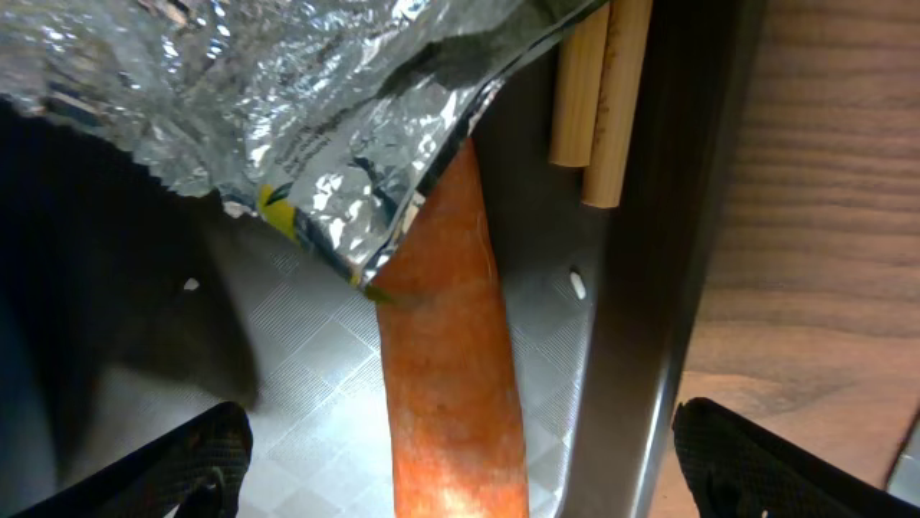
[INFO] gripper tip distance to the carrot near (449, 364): 1.0 inches
